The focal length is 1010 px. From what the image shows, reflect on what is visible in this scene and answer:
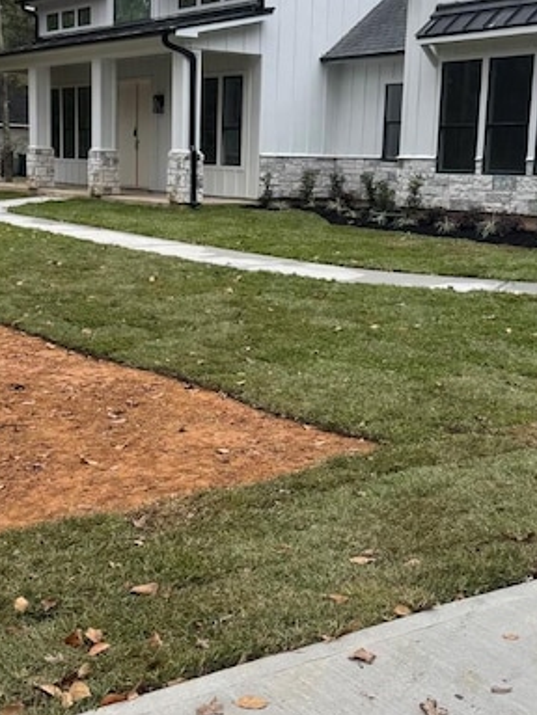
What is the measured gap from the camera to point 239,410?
227 inches

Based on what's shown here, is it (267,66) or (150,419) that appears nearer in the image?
(150,419)

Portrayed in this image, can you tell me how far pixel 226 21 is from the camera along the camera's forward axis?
1812 centimetres

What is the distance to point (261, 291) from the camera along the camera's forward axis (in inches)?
377

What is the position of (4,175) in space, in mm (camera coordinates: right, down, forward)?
(-8524, -5870, 32398)

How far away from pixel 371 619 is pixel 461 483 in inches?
54.7

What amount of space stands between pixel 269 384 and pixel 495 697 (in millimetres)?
3537

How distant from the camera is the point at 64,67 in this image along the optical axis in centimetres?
2474

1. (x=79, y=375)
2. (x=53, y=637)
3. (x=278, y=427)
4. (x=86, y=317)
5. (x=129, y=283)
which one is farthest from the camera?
(x=129, y=283)

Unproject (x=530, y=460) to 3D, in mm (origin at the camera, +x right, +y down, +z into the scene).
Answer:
(1229, 485, 4817)

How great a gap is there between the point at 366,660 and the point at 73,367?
420 centimetres

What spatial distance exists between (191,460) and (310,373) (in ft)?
5.87

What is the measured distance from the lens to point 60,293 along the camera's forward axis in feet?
31.0

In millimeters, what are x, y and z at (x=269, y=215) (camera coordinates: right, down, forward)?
(10, -2492, 17644)

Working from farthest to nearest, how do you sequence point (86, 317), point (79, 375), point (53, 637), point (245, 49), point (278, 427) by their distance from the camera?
point (245, 49) → point (86, 317) → point (79, 375) → point (278, 427) → point (53, 637)

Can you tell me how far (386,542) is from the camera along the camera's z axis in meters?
3.85

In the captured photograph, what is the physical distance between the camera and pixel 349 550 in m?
3.77

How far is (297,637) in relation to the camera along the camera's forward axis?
3103 millimetres

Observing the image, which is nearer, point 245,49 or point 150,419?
point 150,419

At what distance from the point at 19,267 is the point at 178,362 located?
502 cm

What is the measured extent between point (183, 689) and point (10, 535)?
1.34 metres

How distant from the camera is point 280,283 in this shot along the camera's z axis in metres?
9.99
